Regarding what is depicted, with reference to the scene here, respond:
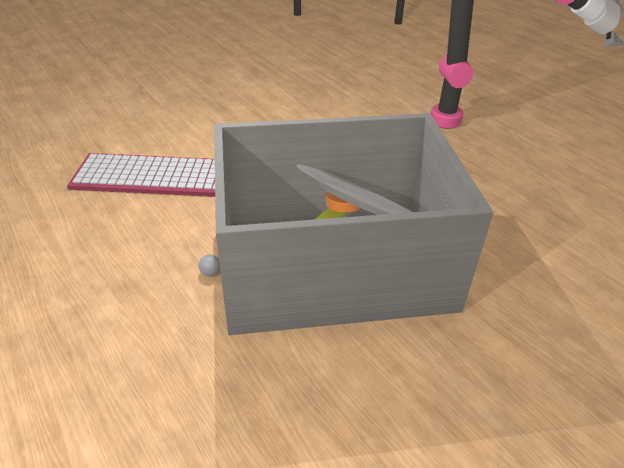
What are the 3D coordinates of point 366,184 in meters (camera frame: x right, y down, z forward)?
(0.109, -0.099, 1.074)

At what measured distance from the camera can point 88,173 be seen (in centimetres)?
118.0

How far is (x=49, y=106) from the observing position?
1.441m

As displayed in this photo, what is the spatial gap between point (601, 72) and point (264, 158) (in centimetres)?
128.1

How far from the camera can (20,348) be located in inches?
33.27

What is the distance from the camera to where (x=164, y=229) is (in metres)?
1.070

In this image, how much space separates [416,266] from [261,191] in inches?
14.36

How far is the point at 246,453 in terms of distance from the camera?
0.724 metres

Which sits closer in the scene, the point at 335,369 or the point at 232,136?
the point at 335,369

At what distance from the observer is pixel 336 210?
0.987 m

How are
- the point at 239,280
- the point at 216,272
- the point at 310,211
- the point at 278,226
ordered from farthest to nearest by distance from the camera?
the point at 310,211, the point at 216,272, the point at 239,280, the point at 278,226

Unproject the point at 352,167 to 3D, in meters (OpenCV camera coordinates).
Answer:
(0.080, -0.130, 1.042)

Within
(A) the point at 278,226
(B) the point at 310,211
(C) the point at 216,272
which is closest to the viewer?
(A) the point at 278,226

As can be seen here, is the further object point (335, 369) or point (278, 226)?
point (335, 369)

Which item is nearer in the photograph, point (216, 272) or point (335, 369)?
point (335, 369)

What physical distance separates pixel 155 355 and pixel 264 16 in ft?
5.044

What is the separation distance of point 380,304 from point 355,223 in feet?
0.613

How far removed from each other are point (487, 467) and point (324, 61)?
1331mm

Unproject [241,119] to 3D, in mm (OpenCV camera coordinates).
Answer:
(-186, -301, 1412)

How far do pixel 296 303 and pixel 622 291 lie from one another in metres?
0.600

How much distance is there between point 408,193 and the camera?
1105 mm

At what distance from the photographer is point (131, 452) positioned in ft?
2.368

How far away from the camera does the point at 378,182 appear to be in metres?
1.076
